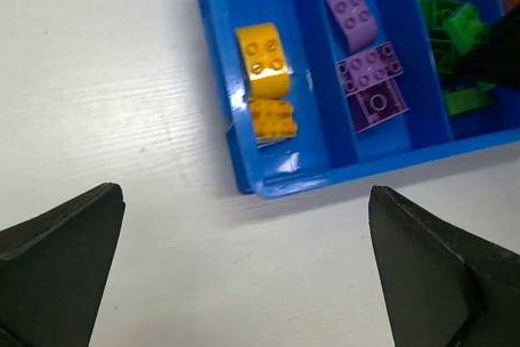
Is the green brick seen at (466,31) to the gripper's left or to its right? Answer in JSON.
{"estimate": "right"}
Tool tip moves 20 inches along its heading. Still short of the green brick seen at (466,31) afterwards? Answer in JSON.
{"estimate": false}
